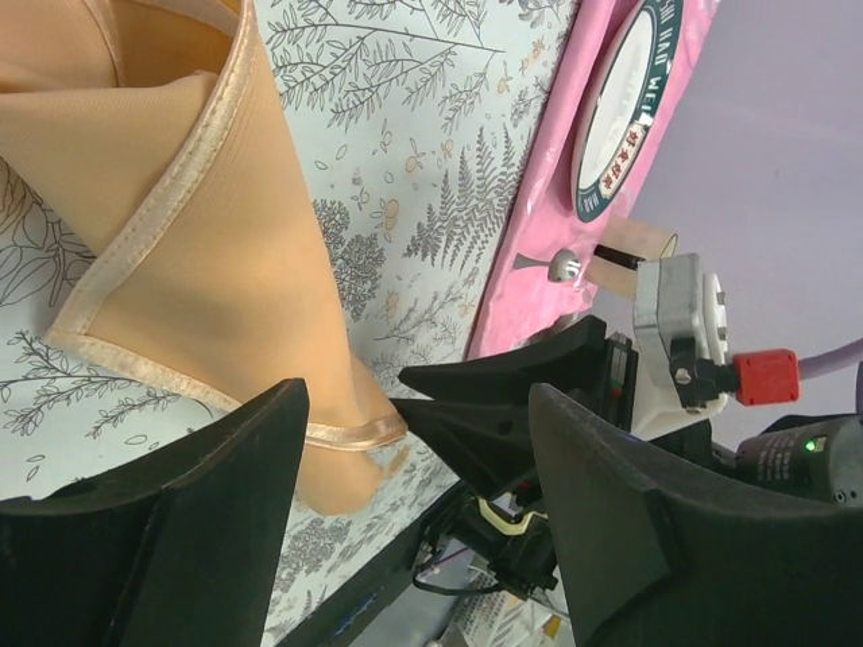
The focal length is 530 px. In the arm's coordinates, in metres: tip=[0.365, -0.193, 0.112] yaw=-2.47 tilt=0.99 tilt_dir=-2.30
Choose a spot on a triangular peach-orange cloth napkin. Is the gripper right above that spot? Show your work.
Triangular peach-orange cloth napkin: at (142, 120)
Where the gripper would land: (290, 327)
Offset right in the picture ≈ -0.022 m
Offset up in the picture ≈ 0.072 m
Picture right, in the arm's axes = (cos(yaw), sin(yaw)) = (cos(-2.47), sin(-2.47)) = (-0.783, -0.622)
Picture up, in the arm's axes = (-sin(yaw), cos(yaw)) = (0.622, -0.783)
Move = offset right · picture right + offset up · picture up = -0.022 · (-0.783, -0.622) + 0.072 · (0.622, -0.783) = (0.062, -0.043) m
New position = tip + move = (0.365, -0.193) + (0.062, -0.043) = (0.427, -0.236) m
Distance to move = √(0.062² + (-0.043)²) = 0.075 m
Lined up (within 0.02 m)? 0.075 ≥ 0.02, so no
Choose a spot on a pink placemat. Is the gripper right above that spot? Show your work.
Pink placemat: at (522, 302)
Where the gripper would land: (290, 327)
Offset right in the picture ≈ 0.296 m
Offset up in the picture ≈ -0.206 m (measured in the arm's xy plane; from this camera angle, the point appears above the landing spot)
Picture right, in the arm's axes = (cos(yaw), sin(yaw)) = (cos(-2.47), sin(-2.47)) = (-0.783, -0.622)
Picture up, in the arm's axes = (-sin(yaw), cos(yaw)) = (0.622, -0.783)
Move = offset right · picture right + offset up · picture up = 0.296 · (-0.783, -0.622) + (-0.206) · (0.622, -0.783) = (-0.360, -0.023) m
New position = tip + move = (0.365, -0.193) + (-0.360, -0.023) = (0.005, -0.216) m
Distance to move = √((-0.360)² + (-0.023)²) = 0.361 m
Lined up (within 0.02 m)? 0.361 ≥ 0.02, so no
